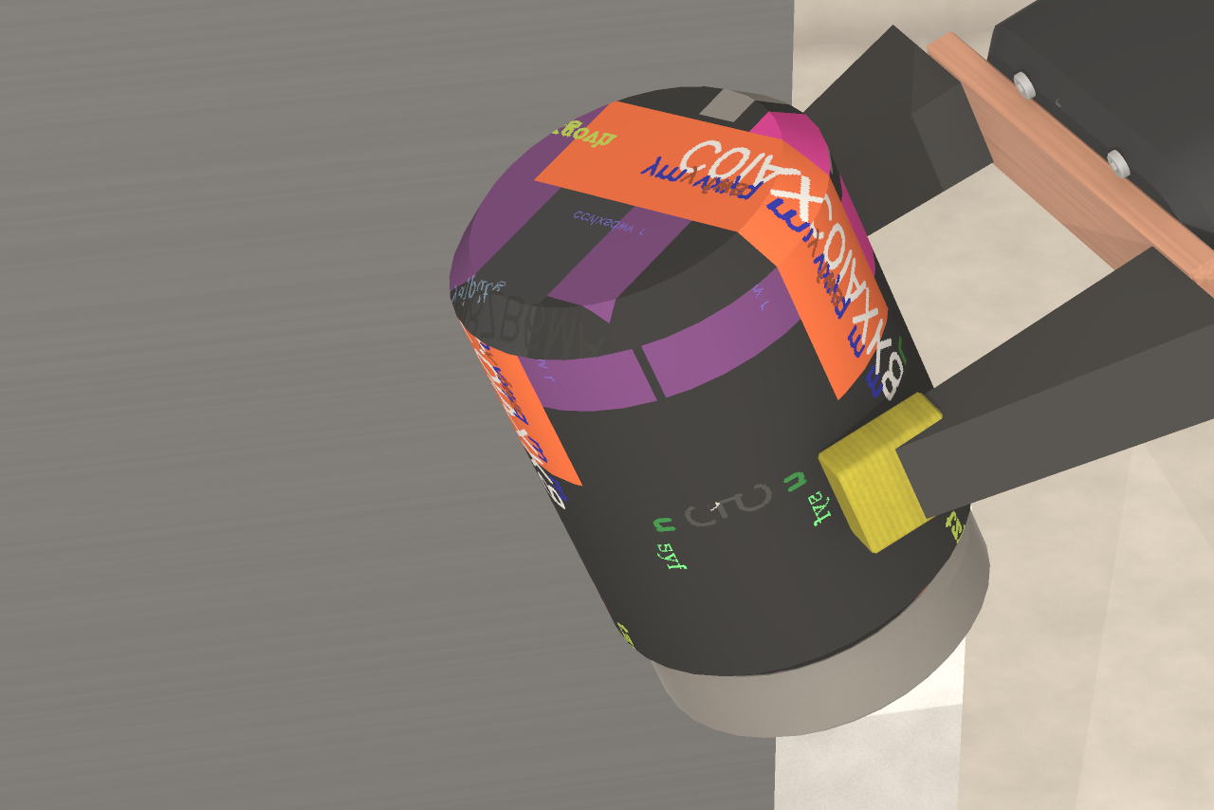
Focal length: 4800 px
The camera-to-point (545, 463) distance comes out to 0.802 m.
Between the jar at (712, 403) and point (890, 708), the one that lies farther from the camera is point (890, 708).
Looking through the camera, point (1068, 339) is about 0.787 m away.
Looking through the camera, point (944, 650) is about 0.826 m away.
